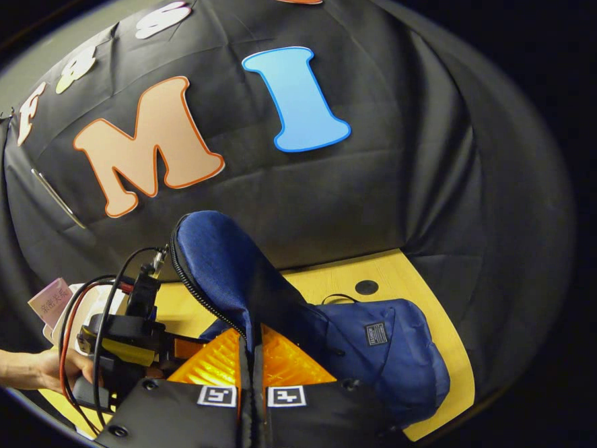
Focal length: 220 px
<question>what is distance between the surface at (x=336, y=107) and the surface at (x=336, y=271)
A) 77cm
B) 137cm
C) 43cm</question>
<answer>C)</answer>
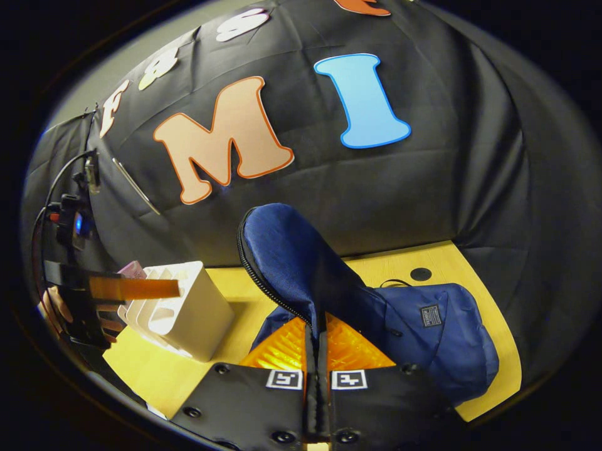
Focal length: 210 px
<question>what is distance between the surface at (x=369, y=265) and the surface at (x=179, y=160)
A) 218cm
B) 97cm
C) 65cm
D) 145cm</question>
<answer>C)</answer>
